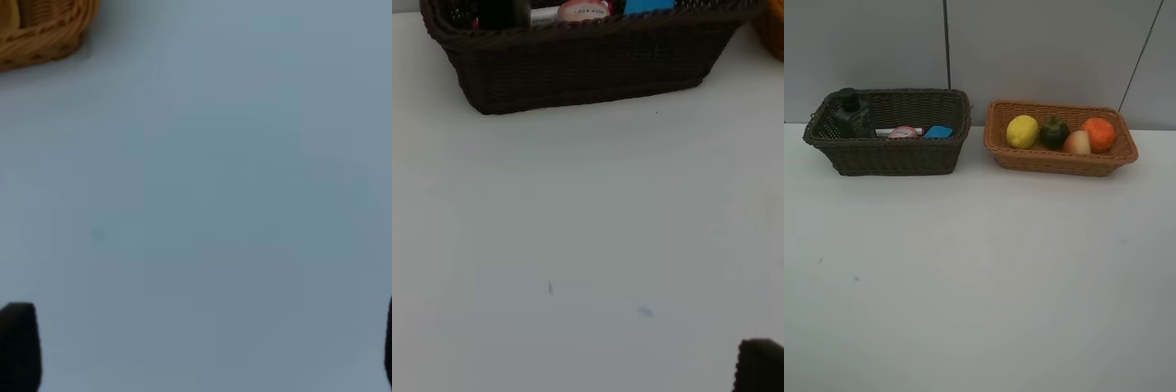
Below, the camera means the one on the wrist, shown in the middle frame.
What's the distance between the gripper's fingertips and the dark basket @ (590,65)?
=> Roughly 15.8 in.
